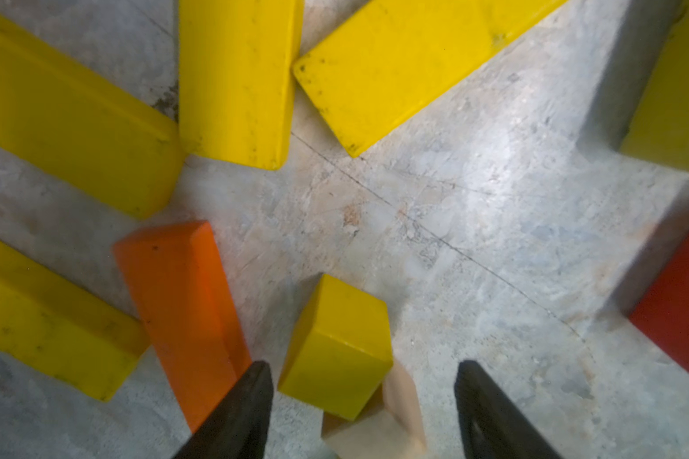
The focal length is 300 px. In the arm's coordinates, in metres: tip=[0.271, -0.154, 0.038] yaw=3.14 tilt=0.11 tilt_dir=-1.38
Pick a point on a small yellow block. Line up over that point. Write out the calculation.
Small yellow block: pixel (339, 345)
Where the gripper would land: (364, 368)
Offset right in the image ≈ -0.007 m
Offset up in the image ≈ 0.009 m
Image right, in the arm's axes = (cos(yaw), sin(yaw)) = (cos(3.14), sin(3.14)) = (-1.000, 0.002)
Image up, in the arm's axes = (-sin(yaw), cos(yaw)) = (-0.002, -1.000)
Move = offset right × image right + offset up × image up = -0.007 × (-1.000, 0.002) + 0.009 × (-0.002, -1.000) = (0.007, -0.009) m
Target = tip + move = (0.271, -0.154) + (0.007, -0.009) = (0.278, -0.163) m
Length of the move = √(0.007² + (-0.009)²) = 0.011 m
Lined up before moving (within 0.02 m)? 0.011 < 0.02, so yes
